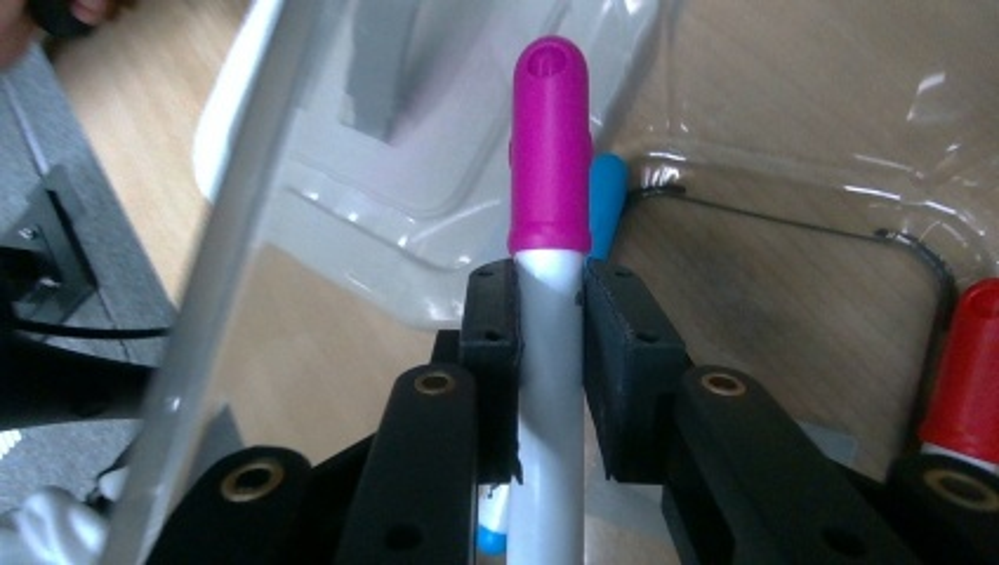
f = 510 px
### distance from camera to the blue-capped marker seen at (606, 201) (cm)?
The blue-capped marker seen at (606, 201) sits about 16.6cm away.

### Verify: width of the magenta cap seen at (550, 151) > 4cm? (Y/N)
N

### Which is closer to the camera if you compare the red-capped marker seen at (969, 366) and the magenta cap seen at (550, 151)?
I'd say the magenta cap.

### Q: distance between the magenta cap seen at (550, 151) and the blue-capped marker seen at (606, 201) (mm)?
About 75mm apart.

